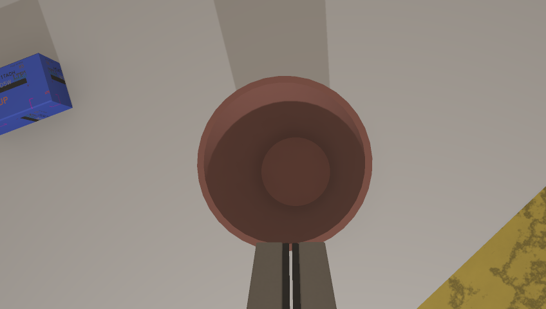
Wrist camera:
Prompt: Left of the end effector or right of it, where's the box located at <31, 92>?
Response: Left.

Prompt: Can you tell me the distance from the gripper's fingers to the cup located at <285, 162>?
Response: My estimate: 15.4 centimeters.

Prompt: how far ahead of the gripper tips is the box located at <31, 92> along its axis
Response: It's 16.3 centimeters.

